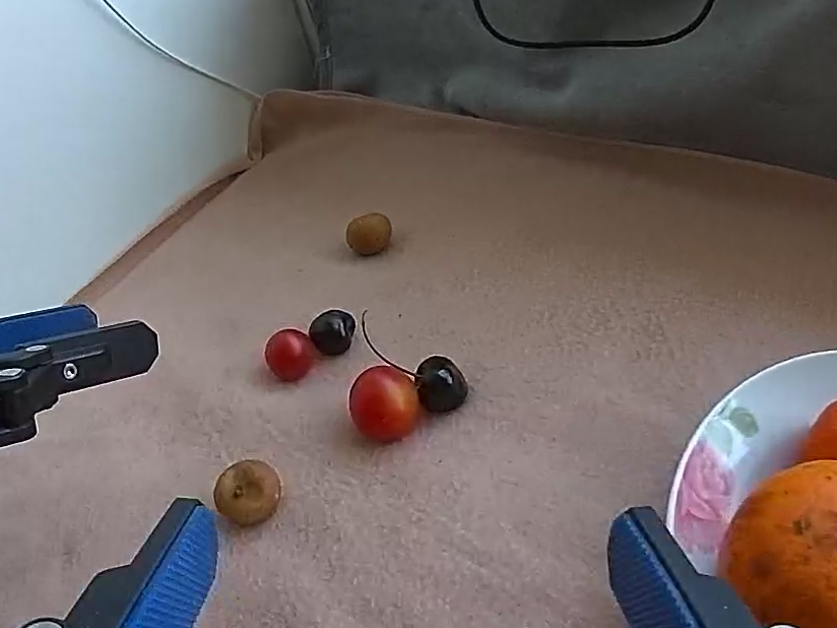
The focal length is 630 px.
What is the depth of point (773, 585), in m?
0.14
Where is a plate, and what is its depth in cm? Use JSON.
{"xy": [749, 437], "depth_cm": 21.2}
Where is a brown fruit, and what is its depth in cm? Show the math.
Location: (247, 493)
Endpoints: (222, 474), (275, 509)
Span in the image = √((275 - 222)² + (509 - 474)²) = 64 px
Actual span ≈ 2.7 cm
Distance = focal length · actual span / span in the image = 630 · 2.7 / 64 = 26.6 cm
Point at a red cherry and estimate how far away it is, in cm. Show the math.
Location: (382, 400)
Endpoints: (374, 367), (392, 440)
Span in the image = √((392 - 374)² + (440 - 367)²) = 75 px
Actual span ≈ 3.2 cm
Distance = focal length · actual span / span in the image = 630 · 3.2 / 75 = 26.9 cm
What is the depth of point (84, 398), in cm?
33.8
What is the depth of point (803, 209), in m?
0.31
